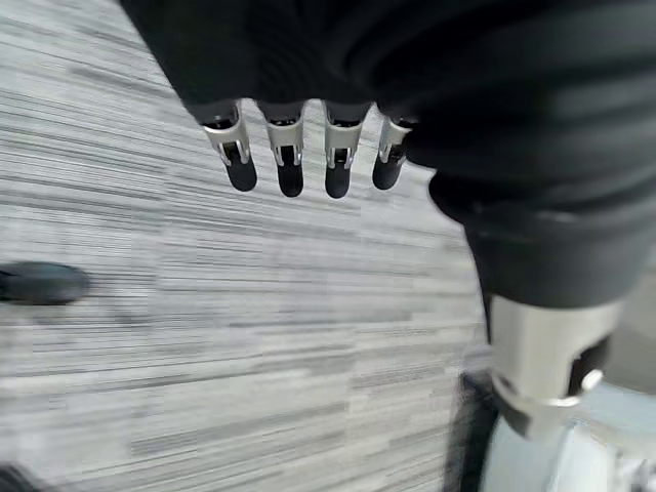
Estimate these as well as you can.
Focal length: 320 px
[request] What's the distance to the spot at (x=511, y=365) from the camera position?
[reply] The spot at (x=511, y=365) sits about 0.093 m away.
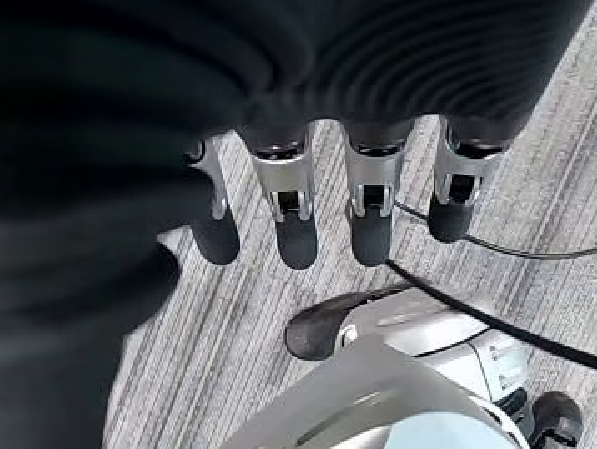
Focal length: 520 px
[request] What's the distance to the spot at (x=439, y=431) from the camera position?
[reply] The spot at (x=439, y=431) sits about 0.140 m away.
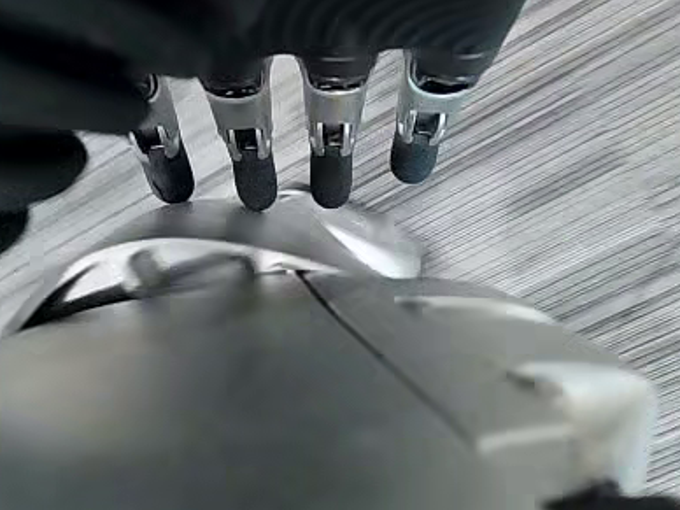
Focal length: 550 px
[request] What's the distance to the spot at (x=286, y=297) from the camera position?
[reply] The spot at (x=286, y=297) sits about 0.177 m away.
